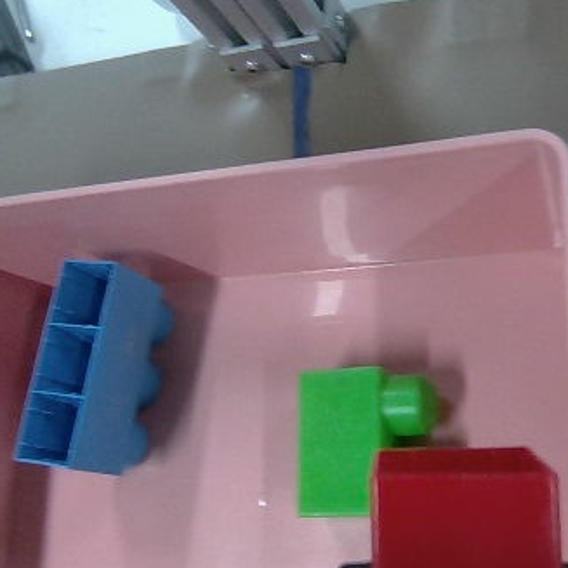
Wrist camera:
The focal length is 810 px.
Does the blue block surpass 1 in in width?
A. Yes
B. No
A. Yes

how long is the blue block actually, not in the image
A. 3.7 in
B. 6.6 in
A. 3.7 in

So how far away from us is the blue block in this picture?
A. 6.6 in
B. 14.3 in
B. 14.3 in

